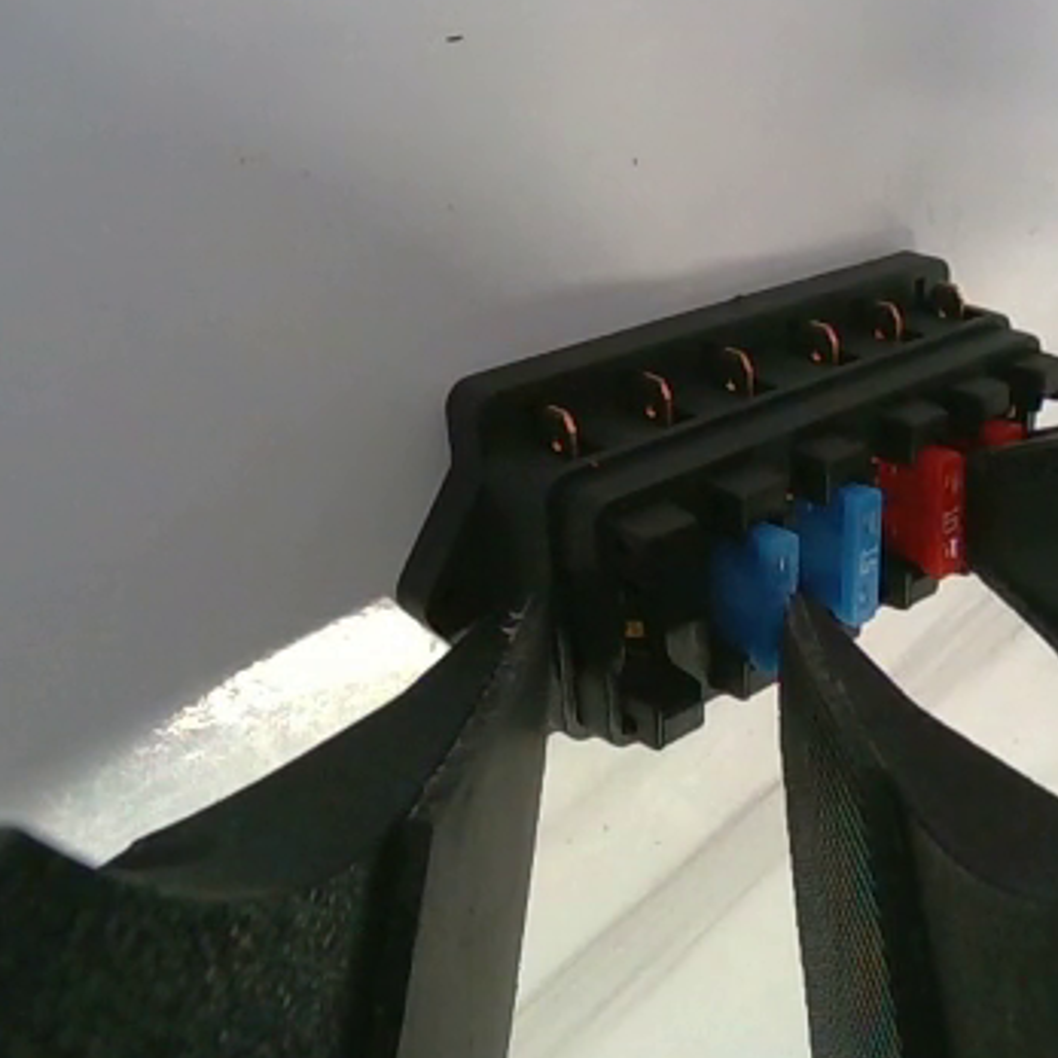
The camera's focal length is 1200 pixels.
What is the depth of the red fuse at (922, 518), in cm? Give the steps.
Actual size ≈ 1.8 cm
Opposite edges: (922, 449), (922, 571)
Size in pixels = 571 - 449 = 122 px
Depth = focal length * actual size / size in pixels = 1200 * 1.8 / 122 = 17.7 cm
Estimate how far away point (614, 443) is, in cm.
14.9
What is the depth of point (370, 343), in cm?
14.3
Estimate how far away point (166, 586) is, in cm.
13.5
